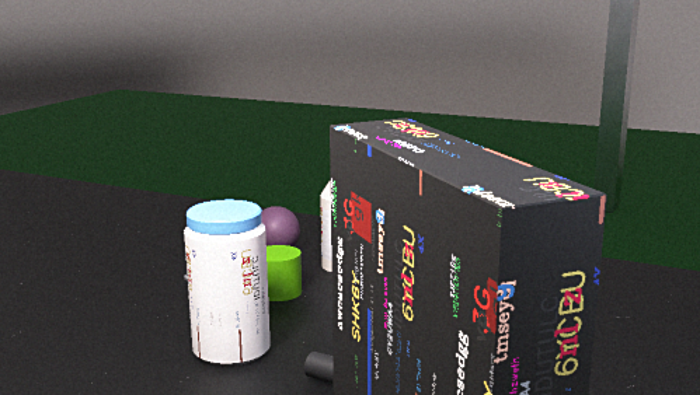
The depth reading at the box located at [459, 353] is 43 cm.
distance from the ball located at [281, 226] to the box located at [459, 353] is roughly 72 cm
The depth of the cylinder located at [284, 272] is 100 cm.
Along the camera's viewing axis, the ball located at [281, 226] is 113 cm out.
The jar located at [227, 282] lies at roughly 82 cm from the camera.
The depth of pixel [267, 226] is 113 cm.
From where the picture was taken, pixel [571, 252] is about 40 cm away.
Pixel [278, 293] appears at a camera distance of 101 cm.
